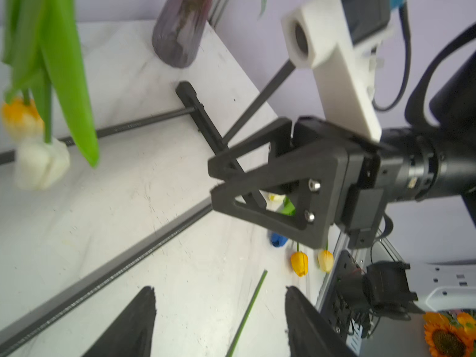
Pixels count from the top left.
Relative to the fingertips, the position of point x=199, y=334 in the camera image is lower.
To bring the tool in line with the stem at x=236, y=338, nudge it right.
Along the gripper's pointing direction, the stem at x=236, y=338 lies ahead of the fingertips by 12.3 cm.
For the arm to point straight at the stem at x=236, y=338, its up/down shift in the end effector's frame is 26.4 cm down.
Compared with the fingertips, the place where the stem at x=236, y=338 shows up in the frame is lower.
